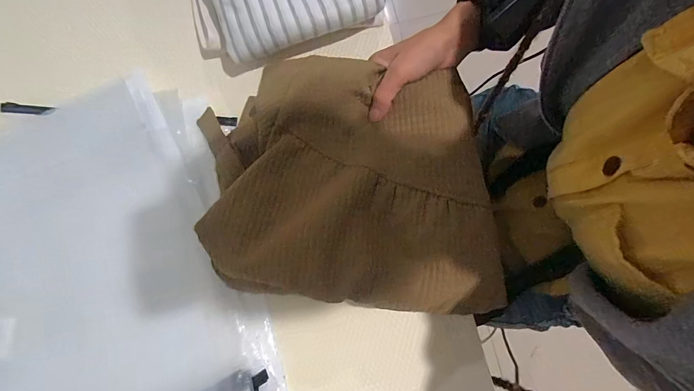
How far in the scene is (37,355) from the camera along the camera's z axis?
1.158 ft

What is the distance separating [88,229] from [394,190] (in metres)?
0.352

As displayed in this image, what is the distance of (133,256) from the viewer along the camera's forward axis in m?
0.381

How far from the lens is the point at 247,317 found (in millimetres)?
366

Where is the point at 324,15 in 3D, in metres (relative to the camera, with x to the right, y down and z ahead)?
(-0.025, -0.206, 0.378)

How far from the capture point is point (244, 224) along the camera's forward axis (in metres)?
0.318

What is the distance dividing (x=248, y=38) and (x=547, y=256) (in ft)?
1.478

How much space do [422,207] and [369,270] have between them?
78 mm

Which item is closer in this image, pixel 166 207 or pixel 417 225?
pixel 417 225

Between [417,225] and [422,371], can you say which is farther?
[422,371]

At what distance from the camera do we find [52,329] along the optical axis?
0.360m

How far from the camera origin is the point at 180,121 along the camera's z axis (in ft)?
1.327

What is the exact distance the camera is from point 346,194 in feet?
1.093

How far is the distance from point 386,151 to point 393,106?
49 mm

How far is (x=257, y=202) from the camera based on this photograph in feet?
1.069

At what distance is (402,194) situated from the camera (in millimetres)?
324

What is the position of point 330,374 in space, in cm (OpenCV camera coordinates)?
(-1.8, 19.4, 36.0)

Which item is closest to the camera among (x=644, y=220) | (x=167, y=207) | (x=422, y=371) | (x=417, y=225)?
(x=644, y=220)

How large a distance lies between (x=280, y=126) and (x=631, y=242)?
0.308m

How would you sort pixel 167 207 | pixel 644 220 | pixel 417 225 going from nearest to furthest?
pixel 644 220
pixel 417 225
pixel 167 207

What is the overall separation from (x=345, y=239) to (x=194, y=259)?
0.619ft

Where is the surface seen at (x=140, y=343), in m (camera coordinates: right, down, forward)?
(-0.223, 0.160, 0.357)

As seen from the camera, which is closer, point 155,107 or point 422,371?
point 422,371
